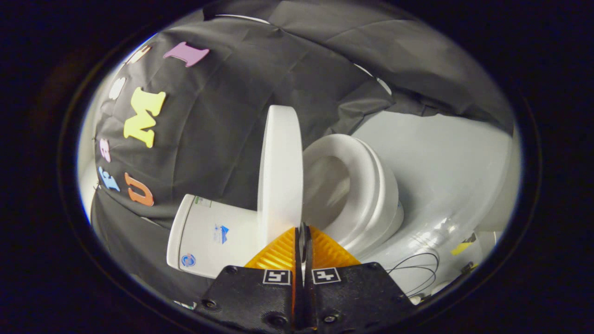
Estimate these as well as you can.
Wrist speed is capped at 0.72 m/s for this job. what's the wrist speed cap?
0.72 m/s
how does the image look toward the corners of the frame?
The corners are black because the fisheye view only fills a rounded area in the middle.
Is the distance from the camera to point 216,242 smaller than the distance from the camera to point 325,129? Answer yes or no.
yes
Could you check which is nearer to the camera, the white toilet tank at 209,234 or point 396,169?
white toilet tank at 209,234
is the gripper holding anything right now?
nothing clearly held, jaws look closed
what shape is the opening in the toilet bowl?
It's a rounded oval.
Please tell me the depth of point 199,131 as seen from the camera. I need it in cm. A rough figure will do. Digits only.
71
